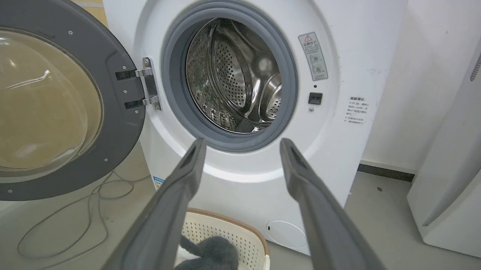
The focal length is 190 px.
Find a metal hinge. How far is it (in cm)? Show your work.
Position in the image: (145, 73)
Edge pixels: (142, 60), (150, 104)
Span in pixels = √((150 − 142)² + (104 − 60)²) = 45 px
True span ≈ 11.3 cm
Distance from the camera = focal length × true span ÷ span in pixels = 190 × 11.3 ÷ 45 = 47.7 cm
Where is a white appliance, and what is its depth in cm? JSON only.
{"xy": [445, 192], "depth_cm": 49.2}
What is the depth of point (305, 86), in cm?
34.3
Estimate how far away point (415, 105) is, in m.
0.671
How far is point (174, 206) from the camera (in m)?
0.070
